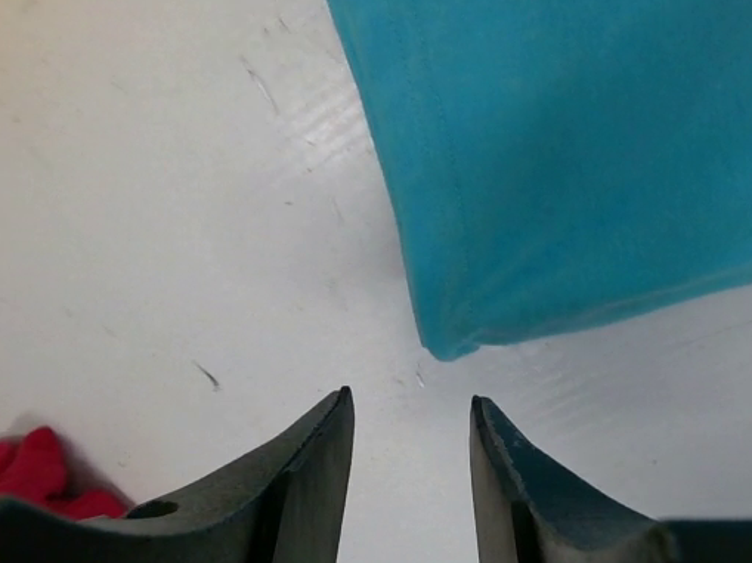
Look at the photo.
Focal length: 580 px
1. Is the cloth seen at [604, 151] found on the right side of the jaws from the camera's view?
1) No 2) Yes
2
2. Compute the distance along the gripper's forward axis from the finger tips to the cloth seen at [604, 151].
1) 5.7 cm 2) 1.8 cm 3) 10.0 cm 4) 3.2 cm
1
